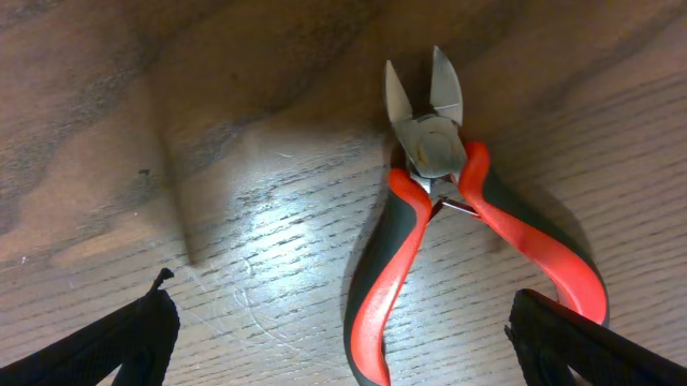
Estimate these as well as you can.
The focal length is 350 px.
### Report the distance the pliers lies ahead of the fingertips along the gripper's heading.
~7 mm.

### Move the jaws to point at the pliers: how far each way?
Right 24 mm, up 43 mm.

